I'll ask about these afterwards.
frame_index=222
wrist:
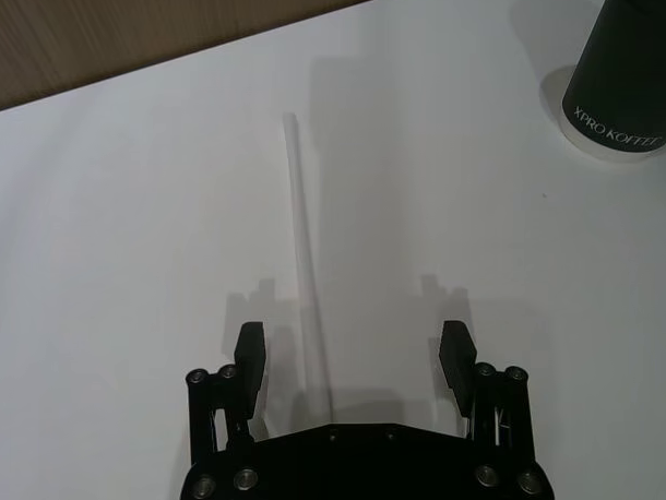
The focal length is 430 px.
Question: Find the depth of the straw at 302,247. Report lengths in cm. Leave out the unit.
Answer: 22.6

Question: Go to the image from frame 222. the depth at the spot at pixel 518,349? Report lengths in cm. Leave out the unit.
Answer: 20.1

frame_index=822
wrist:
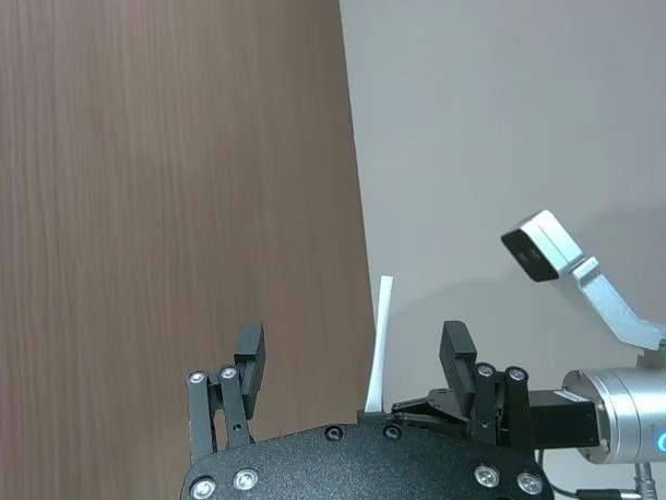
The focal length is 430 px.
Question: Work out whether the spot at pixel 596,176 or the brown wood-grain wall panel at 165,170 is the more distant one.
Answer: spot at pixel 596,176

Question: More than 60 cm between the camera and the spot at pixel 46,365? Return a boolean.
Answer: false

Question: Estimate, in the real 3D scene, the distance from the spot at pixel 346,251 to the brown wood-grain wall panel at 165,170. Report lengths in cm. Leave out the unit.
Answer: 41.2

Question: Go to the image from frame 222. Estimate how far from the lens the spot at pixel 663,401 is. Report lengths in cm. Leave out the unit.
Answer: 19.2

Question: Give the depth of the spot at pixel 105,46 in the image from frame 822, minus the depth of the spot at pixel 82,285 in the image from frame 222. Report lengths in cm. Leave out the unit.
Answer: 16.0

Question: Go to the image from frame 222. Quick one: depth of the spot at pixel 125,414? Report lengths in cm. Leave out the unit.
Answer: 17.9

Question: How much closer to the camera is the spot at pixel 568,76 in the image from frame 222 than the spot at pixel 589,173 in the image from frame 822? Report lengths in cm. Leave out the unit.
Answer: 33.1

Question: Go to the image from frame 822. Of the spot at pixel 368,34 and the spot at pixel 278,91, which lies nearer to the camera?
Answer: spot at pixel 278,91

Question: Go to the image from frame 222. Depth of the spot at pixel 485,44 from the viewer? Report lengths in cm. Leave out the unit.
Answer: 33.0

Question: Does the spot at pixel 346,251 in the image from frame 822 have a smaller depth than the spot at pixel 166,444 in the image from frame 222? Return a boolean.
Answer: false

